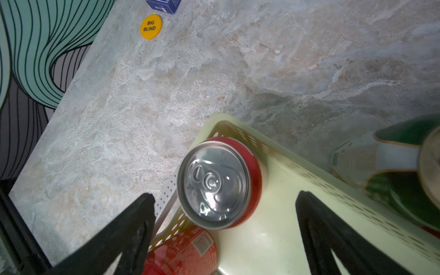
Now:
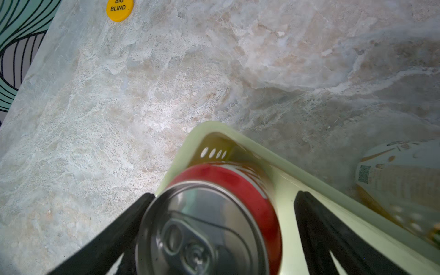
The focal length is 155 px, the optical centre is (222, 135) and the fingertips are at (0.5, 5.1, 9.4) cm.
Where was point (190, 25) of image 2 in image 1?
[206, 43]
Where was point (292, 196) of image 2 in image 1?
[281, 178]
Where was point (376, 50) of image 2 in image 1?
[350, 66]
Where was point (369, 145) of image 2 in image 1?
[343, 139]
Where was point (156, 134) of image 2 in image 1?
[176, 128]
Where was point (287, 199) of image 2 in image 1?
[277, 180]
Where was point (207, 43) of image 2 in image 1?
[219, 58]
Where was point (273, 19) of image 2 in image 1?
[272, 40]
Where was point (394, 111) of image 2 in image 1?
[363, 113]
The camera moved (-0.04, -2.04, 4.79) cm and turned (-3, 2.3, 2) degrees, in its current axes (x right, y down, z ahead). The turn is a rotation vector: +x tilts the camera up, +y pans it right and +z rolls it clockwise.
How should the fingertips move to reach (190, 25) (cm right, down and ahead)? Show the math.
Same point in image 1: (206, 43)
Lens distortion: small
Without the rotation = (206, 43) rotated by (3, -2.3, -2) degrees = (196, 32)
Disparity in y = 32 − 25 = 7 px, too small to triangulate
Estimated depth ≈ 22.1 cm
Right of the camera ≈ -4.6 cm
Down from the camera ≈ -14.7 cm
Offset = (right, down, depth) − fingertips = (-4.6, -14.7, 22.1) − (0.5, 5.1, 9.4) = (-5.1, -19.8, 12.7) cm
If I closed now, would that point be between the fingertips? no
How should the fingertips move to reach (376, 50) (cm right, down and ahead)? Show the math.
Same point in image 1: (350, 66)
Lens distortion: small
Without the rotation = (350, 66) rotated by (3, -2.3, -2) degrees = (340, 54)
Disparity in x = 340 − 376 = -36 px
Pixels from centre = 340 − 222 = 118 px
Depth = (focal length × move right − pixels from centre × move ahead) ÷ disparity = (155 × (-0.04) − 118 × 4.79) ÷ (-36) = (-6.2 − 565.22) ÷ (-36) = -571.42 ÷ (-36) = 15.9 cm
Right of the camera ≈ 15.8 cm
Down from the camera ≈ -8.2 cm
Offset = (right, down, depth) − fingertips = (15.8, -8.2, 15.9) − (0.5, 5.1, 9.4) = (15.3, -13.3, 6.5) cm
If I closed now, would that point be between the fingertips? no
